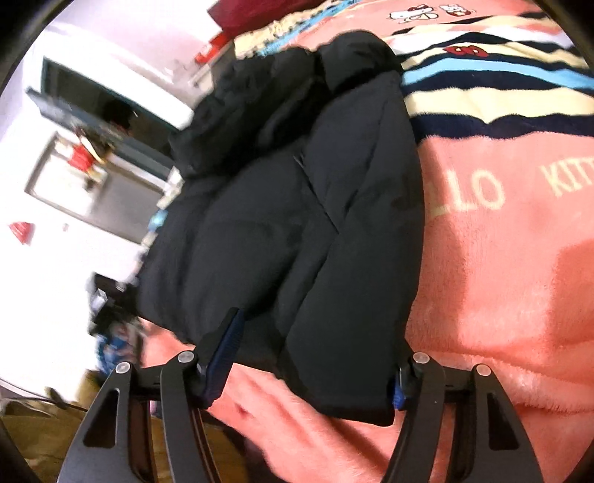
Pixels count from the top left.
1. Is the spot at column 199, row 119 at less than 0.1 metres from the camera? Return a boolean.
False
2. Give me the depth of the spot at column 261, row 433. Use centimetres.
Roughly 19.7 centimetres
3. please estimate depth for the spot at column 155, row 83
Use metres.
Roughly 0.942 metres
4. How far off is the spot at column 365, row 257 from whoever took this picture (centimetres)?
Roughly 10.7 centimetres
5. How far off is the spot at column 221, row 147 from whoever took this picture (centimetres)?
Roughly 23.5 centimetres
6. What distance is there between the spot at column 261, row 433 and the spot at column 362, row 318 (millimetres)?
Roughly 215 millimetres
